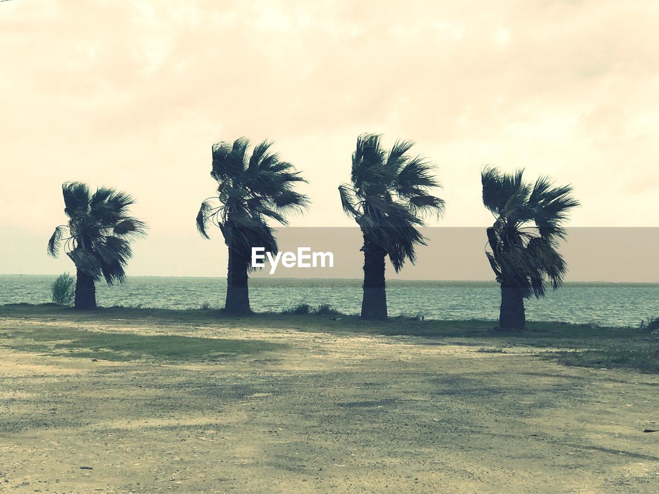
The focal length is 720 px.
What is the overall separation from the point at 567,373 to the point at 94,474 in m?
9.44

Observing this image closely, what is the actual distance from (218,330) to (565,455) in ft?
59.2

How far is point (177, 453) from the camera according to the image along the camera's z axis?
7.08 meters

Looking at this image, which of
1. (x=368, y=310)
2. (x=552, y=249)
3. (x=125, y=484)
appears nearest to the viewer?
(x=125, y=484)

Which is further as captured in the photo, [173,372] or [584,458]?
[173,372]

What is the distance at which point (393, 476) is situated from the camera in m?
6.36

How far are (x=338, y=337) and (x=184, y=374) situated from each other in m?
9.16

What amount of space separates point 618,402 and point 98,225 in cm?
3163

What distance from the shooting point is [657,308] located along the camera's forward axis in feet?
235

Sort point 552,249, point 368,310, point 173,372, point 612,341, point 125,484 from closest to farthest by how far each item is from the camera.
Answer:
point 125,484 < point 173,372 < point 612,341 < point 552,249 < point 368,310

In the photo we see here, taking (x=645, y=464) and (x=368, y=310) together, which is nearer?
(x=645, y=464)

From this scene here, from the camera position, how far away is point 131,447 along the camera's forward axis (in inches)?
287

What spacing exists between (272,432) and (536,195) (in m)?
19.6

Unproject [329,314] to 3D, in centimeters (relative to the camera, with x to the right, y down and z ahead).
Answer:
(0, 307, 3303)

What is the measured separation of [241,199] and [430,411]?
24.4 meters

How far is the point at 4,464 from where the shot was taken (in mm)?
6632

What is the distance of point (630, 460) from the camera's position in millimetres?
6980

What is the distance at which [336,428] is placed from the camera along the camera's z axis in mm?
8300

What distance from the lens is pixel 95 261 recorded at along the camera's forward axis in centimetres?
3619

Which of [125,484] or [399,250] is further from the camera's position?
[399,250]

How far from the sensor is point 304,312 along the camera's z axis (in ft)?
110

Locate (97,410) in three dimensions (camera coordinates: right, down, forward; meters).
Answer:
(-2.98, 2.10, 9.33)

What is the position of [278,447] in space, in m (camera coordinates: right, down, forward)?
(-0.52, 2.05, 7.37)
